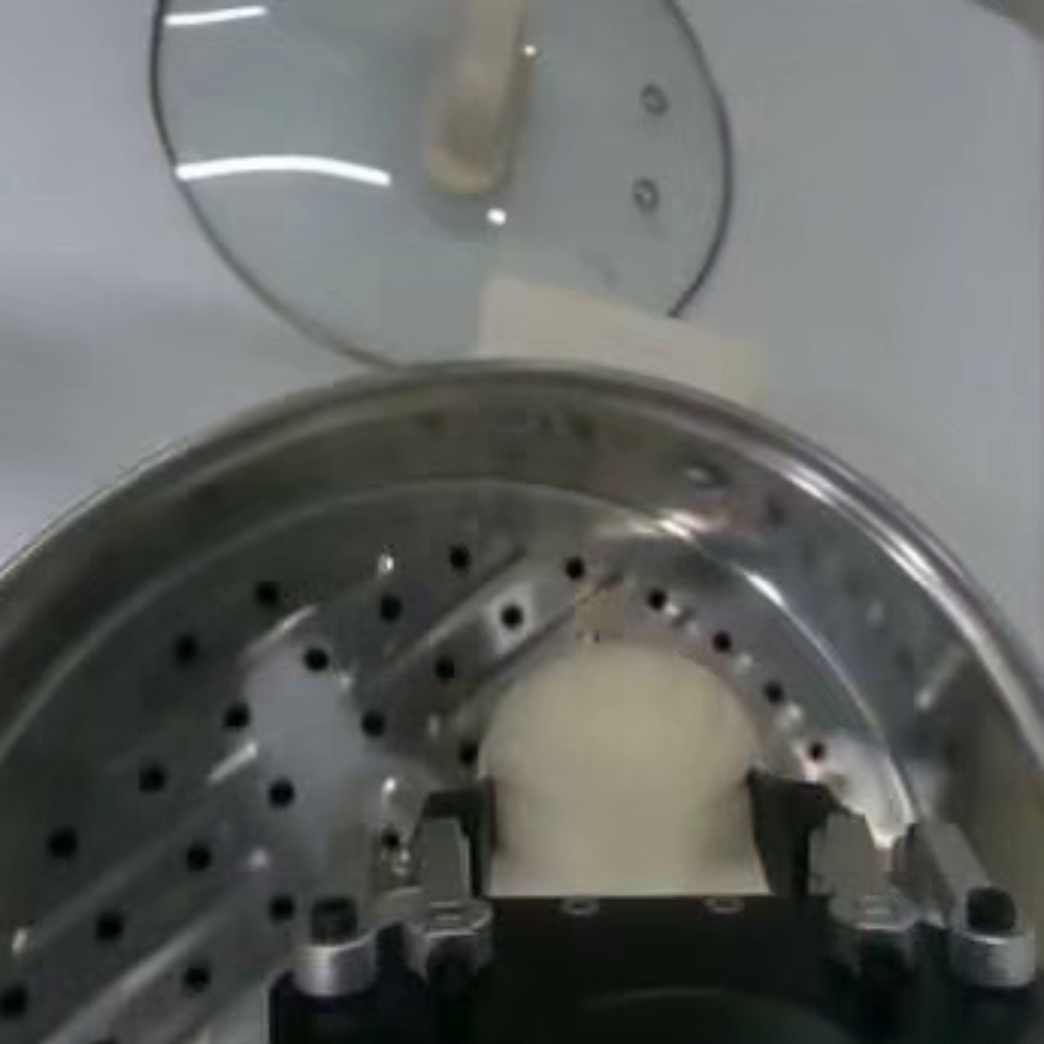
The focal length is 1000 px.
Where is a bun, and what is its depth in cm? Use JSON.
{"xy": [621, 724], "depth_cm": 23.2}
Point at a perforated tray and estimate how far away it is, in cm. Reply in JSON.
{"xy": [149, 818], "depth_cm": 24.8}
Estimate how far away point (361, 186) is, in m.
0.461
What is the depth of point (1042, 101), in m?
0.618
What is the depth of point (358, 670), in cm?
27.4
